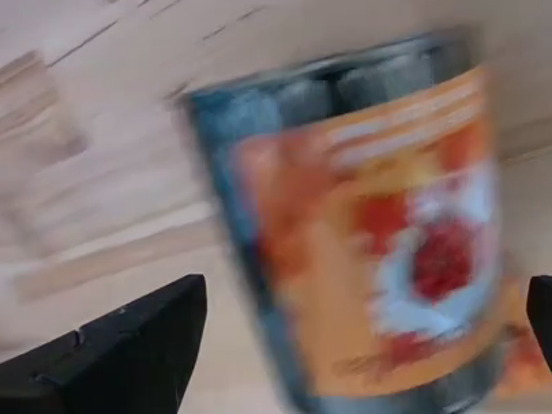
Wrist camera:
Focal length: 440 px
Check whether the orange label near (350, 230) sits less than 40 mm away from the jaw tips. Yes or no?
yes

